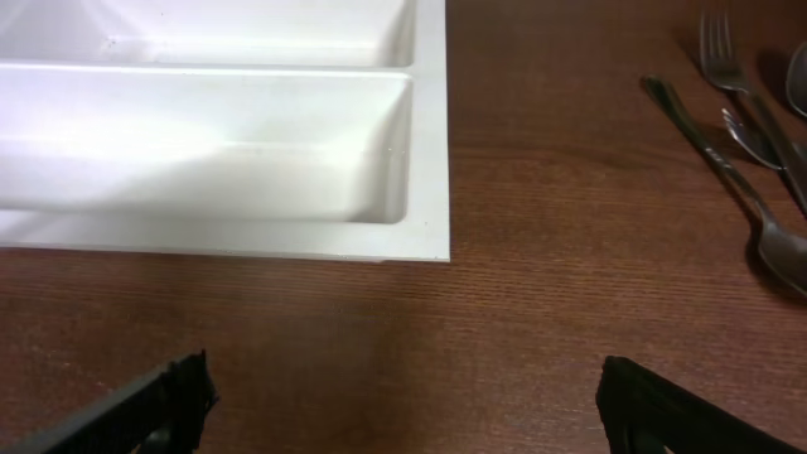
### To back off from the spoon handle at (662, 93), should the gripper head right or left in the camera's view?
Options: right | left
left

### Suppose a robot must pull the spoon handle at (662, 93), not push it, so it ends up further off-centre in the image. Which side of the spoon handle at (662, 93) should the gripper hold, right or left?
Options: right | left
right

